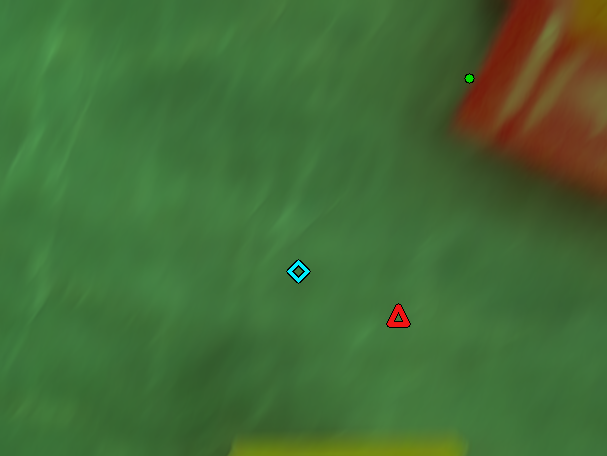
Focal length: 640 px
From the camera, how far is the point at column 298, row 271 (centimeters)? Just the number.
15.3

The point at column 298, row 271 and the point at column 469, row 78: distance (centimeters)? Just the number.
7.0

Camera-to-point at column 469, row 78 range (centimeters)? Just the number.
17.1

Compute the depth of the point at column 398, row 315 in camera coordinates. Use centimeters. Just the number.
15.4

